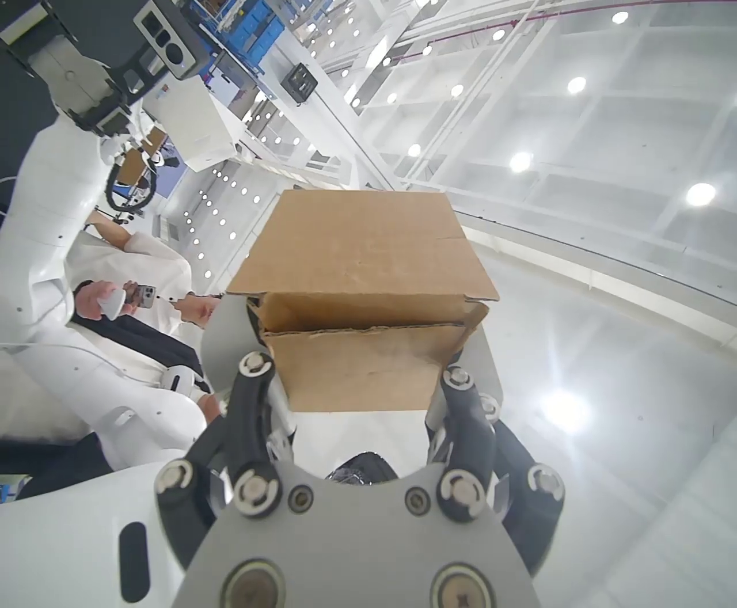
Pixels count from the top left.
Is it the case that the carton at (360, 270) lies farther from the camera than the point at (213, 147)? Nope.
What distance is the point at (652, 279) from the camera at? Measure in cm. The range from the camera to the point at (652, 279) is 352.0 centimeters.
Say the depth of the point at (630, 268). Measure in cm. Relative to the camera, the point at (630, 268) sits at a depth of 372.1 centimeters.
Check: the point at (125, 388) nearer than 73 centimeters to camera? Yep.
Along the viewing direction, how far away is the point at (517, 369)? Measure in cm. From the viewpoint of this photo, the point at (517, 369) is 499.9 centimeters away.
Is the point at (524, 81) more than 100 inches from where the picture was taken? Yep.
